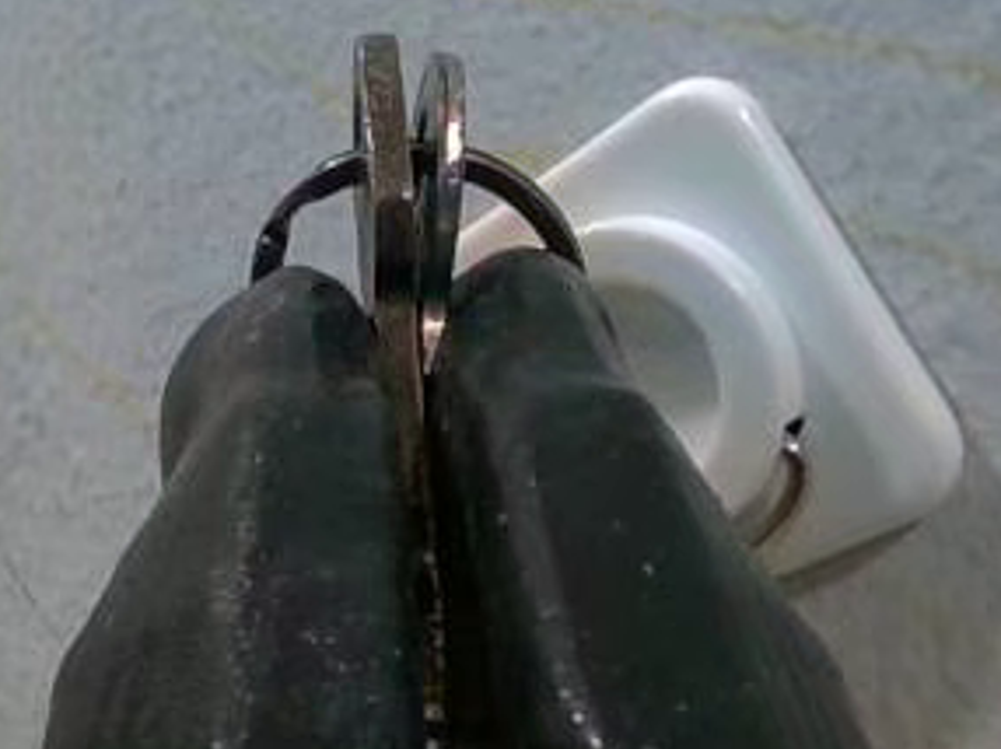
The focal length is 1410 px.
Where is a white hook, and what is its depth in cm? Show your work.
Position in the image: (729, 341)
Edge pixels: (621, 117), (887, 537)
Size in the image = sqrt((887 - 621)^2 + (537 - 117)^2) = 497 px
Real size: about 4.0 cm
Depth = focal length * real size / size in the image = 1410 * 4.0 / 497 = 11.3 cm
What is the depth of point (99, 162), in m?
0.165
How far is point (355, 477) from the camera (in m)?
0.070
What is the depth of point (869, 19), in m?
0.110
